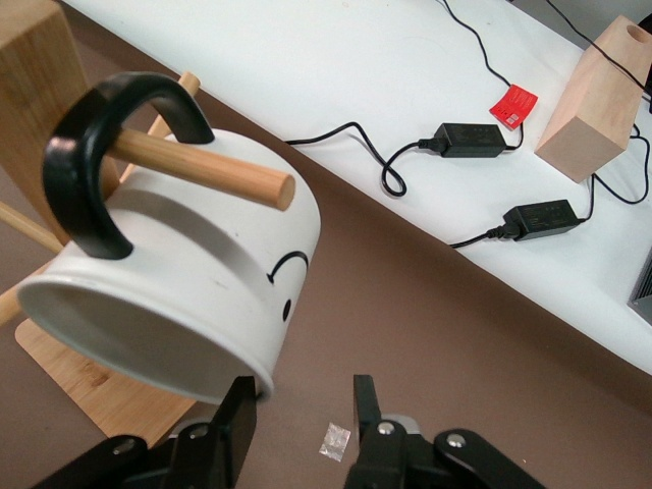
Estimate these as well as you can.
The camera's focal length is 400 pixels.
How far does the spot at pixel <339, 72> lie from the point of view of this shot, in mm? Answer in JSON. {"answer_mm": 632}
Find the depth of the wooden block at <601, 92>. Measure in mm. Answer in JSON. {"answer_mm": 655}
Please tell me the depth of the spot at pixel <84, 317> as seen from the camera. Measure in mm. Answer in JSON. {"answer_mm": 149}
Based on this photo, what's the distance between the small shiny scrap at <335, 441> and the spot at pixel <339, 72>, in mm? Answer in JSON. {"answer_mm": 533}
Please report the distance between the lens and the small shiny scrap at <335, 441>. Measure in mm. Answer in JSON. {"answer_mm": 386}
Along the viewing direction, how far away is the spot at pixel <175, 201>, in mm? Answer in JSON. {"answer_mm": 128}
